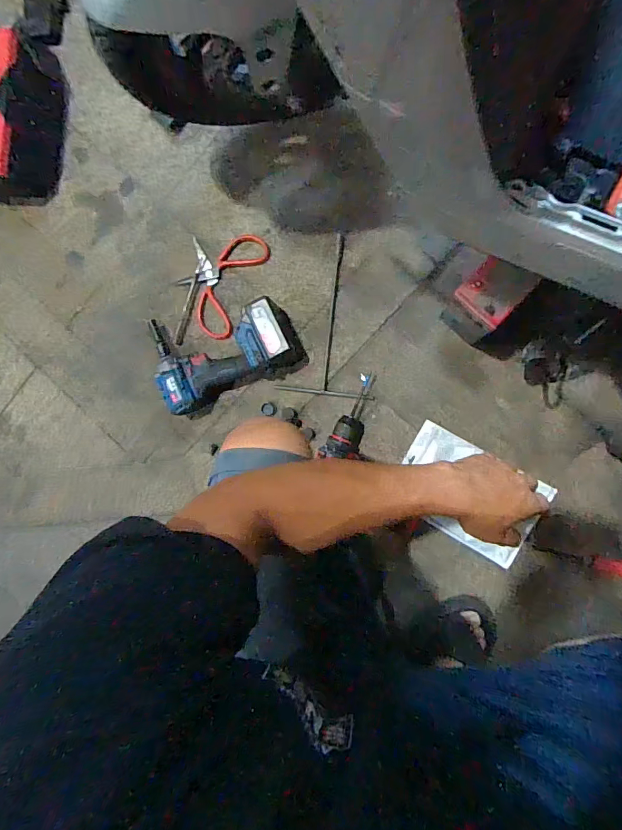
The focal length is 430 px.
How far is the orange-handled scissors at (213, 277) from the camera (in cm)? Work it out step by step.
Opposite edges: (249, 234), (212, 339)
Actual size across the view ≈ 20.4 cm
Apparent size = √((249 − 212)² + (339 − 234)²) = 111 px
Distance = focal length × actual size / apparent size = 430 × 20.4 / 111 = 79.0 cm
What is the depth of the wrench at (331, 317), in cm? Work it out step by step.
Opposite edges: (346, 237), (279, 391)
Actual size across the view ≈ 29.6 cm
Apparent size = √((346 − 279)² + (391 − 237)²) = 168 px
Distance = focal length × actual size / apparent size = 430 × 29.6 / 168 = 75.8 cm
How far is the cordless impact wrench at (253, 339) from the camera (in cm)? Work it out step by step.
Opposite edges: (155, 380), (290, 319)
Actual size across the view ≈ 26.2 cm
Apparent size = √((290 − 155)² + (380 − 319)²) = 148 px
Distance = focal length × actual size / apparent size = 430 × 26.2 / 148 = 76.1 cm
